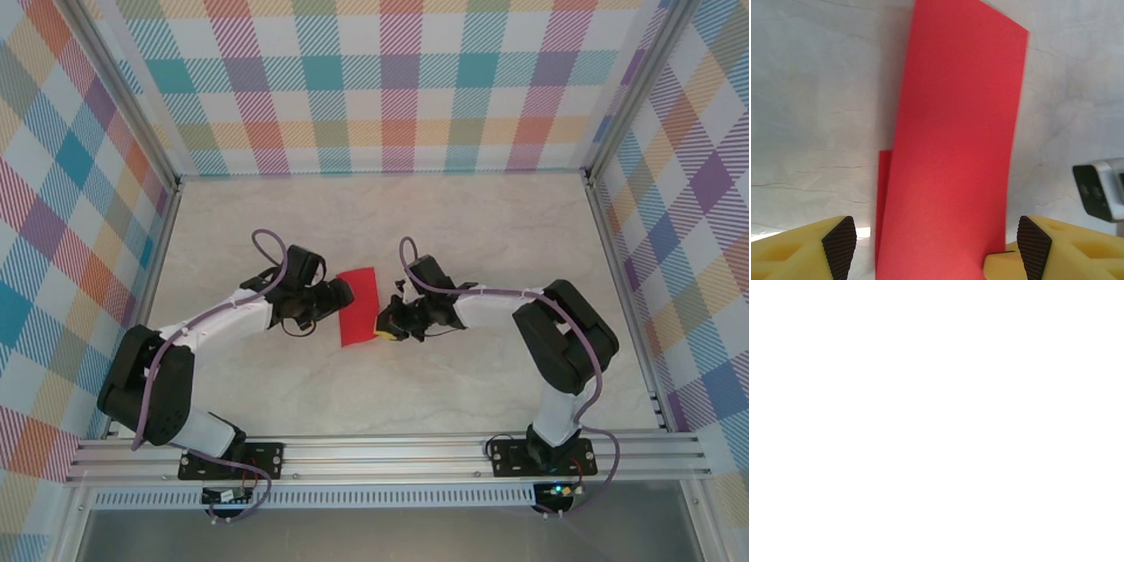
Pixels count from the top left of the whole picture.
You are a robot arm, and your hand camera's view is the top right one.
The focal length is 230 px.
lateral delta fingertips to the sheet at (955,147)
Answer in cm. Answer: I'd say 1.4 centimeters right.
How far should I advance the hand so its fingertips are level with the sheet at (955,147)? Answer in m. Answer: The sheet at (955,147) is 0.077 meters ahead.
